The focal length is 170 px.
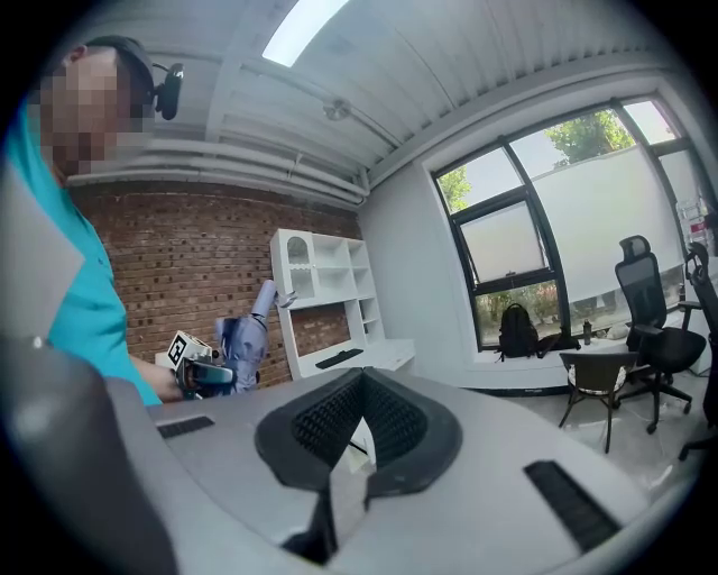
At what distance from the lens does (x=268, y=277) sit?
139.5 cm

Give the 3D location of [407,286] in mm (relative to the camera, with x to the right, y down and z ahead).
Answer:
(503, 2, 1882)

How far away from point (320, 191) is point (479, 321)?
229.2 cm

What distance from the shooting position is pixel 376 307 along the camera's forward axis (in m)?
1.840

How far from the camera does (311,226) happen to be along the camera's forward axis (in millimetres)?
1815

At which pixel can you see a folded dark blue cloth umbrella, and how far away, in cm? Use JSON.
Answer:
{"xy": [238, 340], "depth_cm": 26.5}

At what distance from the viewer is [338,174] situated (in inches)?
78.28

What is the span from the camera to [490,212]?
1.472 meters

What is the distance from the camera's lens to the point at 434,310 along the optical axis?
66.08 inches

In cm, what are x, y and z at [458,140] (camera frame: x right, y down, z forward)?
(97.3, -149.2, 129.1)

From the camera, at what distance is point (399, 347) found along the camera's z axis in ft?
4.743

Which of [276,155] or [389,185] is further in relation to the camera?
[389,185]

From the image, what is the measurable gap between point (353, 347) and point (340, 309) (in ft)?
1.439

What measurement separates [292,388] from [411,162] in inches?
91.03

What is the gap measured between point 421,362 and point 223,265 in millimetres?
2166

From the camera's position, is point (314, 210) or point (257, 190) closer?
point (257, 190)

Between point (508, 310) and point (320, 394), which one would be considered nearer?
point (320, 394)

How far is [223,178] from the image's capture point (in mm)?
1102
